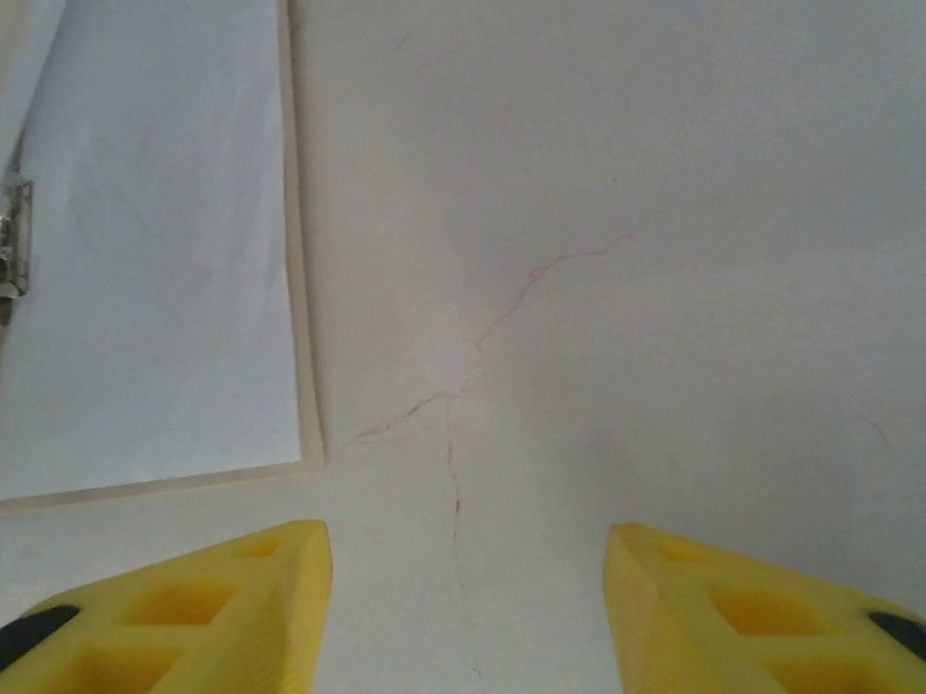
> I'm aiming for the sheet at (149, 362): left or right from here? Reply in plain English.
Compared with the jaws, the sheet at (149, 362) is off to the left.
> how far ahead along the gripper direction is the sheet at (149, 362)
Reply in plain English.
Moving straight along its axis, the tool tip reaches the level of the sheet at (149, 362) after 0.156 m.
